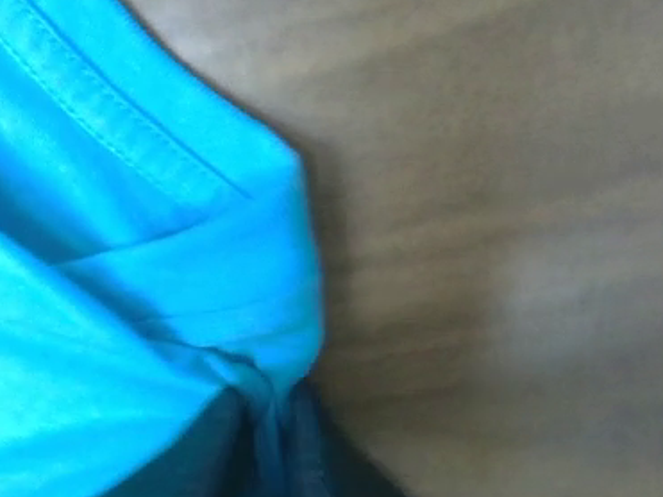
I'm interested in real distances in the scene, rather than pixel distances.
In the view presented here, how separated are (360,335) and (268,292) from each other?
2.1 cm

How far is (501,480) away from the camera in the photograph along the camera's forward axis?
0.485 ft

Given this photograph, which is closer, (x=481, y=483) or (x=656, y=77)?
(x=656, y=77)

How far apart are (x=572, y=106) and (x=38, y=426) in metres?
0.127

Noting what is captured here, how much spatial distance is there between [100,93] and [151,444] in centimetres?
7.4

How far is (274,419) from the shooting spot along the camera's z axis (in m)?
0.141

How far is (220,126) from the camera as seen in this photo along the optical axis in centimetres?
13.3

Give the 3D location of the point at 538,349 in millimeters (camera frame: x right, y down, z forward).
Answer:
(40, 20, 139)

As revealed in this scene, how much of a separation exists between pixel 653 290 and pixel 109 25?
4.36 inches

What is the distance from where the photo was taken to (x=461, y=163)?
5.15 inches

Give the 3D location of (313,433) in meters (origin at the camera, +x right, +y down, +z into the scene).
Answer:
(-0.003, 0.029, 0.109)

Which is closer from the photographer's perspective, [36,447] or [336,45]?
[336,45]

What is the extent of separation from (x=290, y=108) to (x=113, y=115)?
0.034 meters

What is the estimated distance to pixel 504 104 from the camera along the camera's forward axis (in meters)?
0.127

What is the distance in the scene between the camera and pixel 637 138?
0.125 metres

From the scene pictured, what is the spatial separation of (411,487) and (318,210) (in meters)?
0.064

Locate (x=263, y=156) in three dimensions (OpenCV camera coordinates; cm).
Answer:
(-1.3, -1.7, 13.3)

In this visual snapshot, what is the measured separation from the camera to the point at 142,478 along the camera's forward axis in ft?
0.296

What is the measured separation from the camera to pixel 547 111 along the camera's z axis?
12.6 cm

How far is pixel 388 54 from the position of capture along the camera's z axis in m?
0.127
